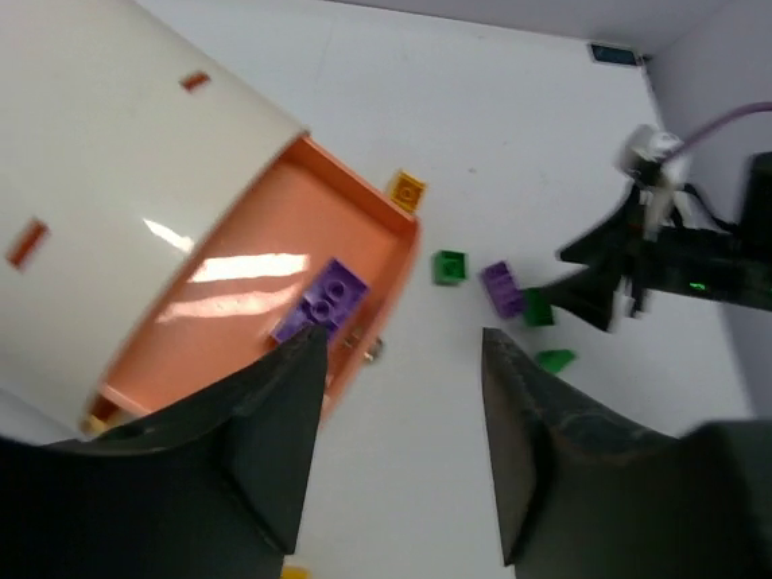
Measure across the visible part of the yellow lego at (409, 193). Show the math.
Real span ~ 3.4 cm
Edges: (391, 184), (420, 199)
Apparent span = sqrt((420 - 391)**2 + (199 - 184)**2) = 33 px
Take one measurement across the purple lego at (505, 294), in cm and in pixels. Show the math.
Real span ~ 6.5 cm
Edges: (490, 265), (516, 315)
Apparent span = sqrt((516 - 490)**2 + (315 - 265)**2) = 56 px
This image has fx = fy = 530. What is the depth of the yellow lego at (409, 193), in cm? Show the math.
Depth = focal length * real span / apparent span = 530 * 3.4 / 33 = 54.6 cm
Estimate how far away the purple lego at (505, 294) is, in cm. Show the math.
Depth = focal length * real span / apparent span = 530 * 6.5 / 56 = 61.5 cm
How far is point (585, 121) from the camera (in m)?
0.769
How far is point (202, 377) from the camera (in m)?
0.298
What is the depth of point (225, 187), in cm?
25.6
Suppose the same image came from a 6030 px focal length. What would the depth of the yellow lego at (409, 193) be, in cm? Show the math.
Depth = focal length * real span / apparent span = 6030 * 3.4 / 33 = 621.3 cm
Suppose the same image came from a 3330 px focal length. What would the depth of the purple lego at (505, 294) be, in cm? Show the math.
Depth = focal length * real span / apparent span = 3330 * 6.5 / 56 = 386.5 cm
